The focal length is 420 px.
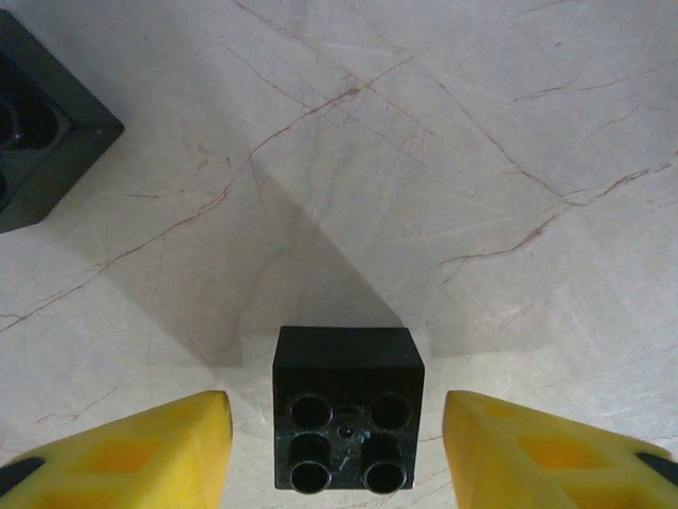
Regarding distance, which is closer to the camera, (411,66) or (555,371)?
(411,66)

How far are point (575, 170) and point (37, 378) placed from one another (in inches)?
5.57

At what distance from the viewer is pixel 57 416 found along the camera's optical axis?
109 millimetres

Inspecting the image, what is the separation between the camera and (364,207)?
96mm

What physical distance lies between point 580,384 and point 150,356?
11.2 cm

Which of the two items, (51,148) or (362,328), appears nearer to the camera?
(51,148)

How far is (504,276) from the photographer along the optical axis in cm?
10.1

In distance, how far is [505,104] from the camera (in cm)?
9.1

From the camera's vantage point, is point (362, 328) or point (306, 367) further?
point (362, 328)

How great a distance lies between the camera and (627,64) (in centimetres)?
8.9

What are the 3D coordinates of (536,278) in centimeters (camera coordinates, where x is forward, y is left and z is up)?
(10.2, -5.0, -0.6)

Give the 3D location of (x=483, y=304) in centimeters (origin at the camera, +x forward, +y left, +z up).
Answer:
(10.3, -3.7, -1.2)

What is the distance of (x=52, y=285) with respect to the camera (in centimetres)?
9.9

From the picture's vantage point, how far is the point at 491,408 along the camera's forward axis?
0.259 ft

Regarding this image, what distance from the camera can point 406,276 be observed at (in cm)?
10.1

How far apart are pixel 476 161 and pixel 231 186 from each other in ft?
0.182

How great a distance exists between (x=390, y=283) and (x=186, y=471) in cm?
5.8
